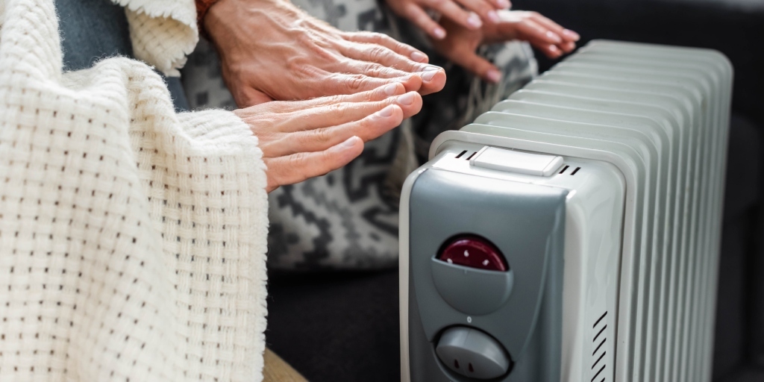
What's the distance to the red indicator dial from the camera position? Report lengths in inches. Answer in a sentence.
Relative to the camera, the red indicator dial sits at a depth of 29.9 inches.
